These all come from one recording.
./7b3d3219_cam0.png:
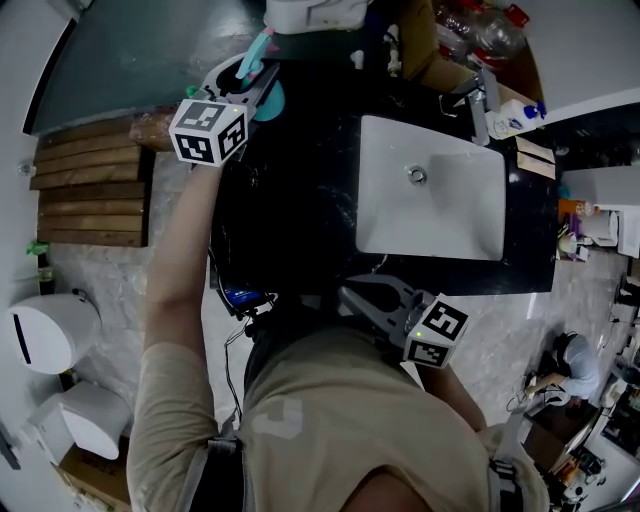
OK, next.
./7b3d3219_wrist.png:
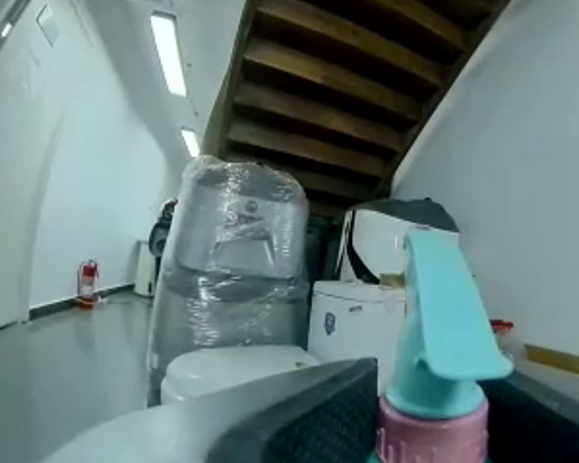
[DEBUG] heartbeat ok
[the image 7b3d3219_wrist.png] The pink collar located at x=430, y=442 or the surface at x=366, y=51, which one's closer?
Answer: The pink collar located at x=430, y=442.
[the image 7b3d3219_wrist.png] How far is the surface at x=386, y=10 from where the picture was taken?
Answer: 1.297 meters.
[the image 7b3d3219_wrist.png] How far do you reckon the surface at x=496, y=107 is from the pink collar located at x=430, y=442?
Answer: 1.746 meters.
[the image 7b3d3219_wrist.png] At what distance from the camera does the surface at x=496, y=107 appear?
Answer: 1.238 meters.
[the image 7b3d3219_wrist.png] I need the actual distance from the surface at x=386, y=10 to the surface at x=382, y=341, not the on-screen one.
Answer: 1.606 meters.
